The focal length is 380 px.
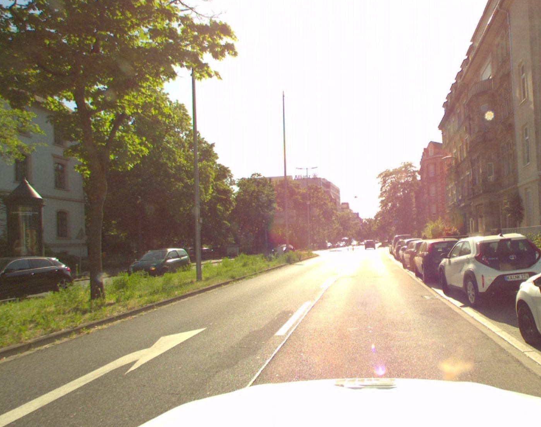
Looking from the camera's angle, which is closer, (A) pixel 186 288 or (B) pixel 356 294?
(B) pixel 356 294

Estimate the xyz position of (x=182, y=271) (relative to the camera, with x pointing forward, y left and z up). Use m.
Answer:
(18.34, 3.75, -2.64)

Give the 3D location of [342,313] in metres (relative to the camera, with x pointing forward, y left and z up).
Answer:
(7.80, -1.55, -2.10)

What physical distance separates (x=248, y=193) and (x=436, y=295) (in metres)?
52.4

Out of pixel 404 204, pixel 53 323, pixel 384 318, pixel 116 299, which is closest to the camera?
pixel 384 318

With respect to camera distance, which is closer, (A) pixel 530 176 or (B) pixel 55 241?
(A) pixel 530 176

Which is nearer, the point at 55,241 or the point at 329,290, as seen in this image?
the point at 329,290

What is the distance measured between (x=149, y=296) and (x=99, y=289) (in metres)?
1.84

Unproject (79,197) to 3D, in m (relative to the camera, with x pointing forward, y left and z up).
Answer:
(39.94, 16.71, 1.29)

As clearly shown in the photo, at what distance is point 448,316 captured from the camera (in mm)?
6714

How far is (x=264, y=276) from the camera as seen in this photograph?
55.7 ft

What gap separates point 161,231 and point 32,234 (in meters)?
27.0

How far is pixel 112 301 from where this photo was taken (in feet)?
32.1

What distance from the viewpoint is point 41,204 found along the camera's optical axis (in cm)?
2354

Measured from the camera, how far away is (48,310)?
30.4 ft

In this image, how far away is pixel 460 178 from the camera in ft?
121

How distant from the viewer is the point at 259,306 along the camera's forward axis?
9.09 m

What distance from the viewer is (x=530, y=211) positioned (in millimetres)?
19163

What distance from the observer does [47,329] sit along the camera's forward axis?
731cm

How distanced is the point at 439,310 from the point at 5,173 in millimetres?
34624

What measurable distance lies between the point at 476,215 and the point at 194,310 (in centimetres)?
2604

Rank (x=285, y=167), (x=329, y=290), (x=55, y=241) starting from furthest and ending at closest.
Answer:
(x=55, y=241) > (x=285, y=167) > (x=329, y=290)

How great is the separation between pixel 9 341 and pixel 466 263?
8165mm
